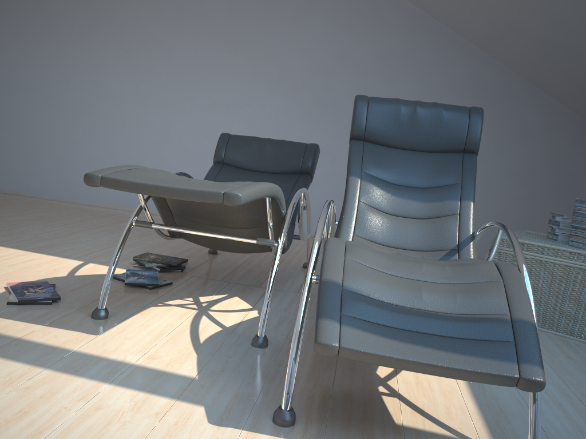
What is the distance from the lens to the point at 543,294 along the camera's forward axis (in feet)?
9.89

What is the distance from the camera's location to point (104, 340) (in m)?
2.10

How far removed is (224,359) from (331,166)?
3.57 m

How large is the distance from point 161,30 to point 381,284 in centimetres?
475

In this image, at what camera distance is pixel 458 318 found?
5.09ft

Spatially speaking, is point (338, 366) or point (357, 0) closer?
point (338, 366)

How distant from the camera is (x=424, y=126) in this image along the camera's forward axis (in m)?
2.88

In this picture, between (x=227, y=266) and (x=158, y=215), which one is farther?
(x=158, y=215)

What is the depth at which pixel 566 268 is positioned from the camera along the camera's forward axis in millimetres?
2926

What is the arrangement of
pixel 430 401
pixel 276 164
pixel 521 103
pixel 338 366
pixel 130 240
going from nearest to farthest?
pixel 430 401 < pixel 338 366 < pixel 276 164 < pixel 130 240 < pixel 521 103

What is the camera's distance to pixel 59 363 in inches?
72.4

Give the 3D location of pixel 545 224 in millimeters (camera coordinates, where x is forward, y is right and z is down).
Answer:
(5102, 2540, 49)

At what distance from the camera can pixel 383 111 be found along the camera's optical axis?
291 cm

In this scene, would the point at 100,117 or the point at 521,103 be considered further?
the point at 100,117

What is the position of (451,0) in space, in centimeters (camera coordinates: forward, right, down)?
(436, 136, -189)

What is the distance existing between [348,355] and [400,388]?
69 centimetres

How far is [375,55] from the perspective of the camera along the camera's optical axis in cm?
518

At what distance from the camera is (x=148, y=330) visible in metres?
2.26

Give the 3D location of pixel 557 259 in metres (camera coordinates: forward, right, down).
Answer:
(2.95, 1.54, 0.23)

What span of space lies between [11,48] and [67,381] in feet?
17.5

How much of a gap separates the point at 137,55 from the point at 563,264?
4664 millimetres

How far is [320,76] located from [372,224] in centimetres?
306

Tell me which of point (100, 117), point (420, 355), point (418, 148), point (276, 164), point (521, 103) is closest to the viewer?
point (420, 355)
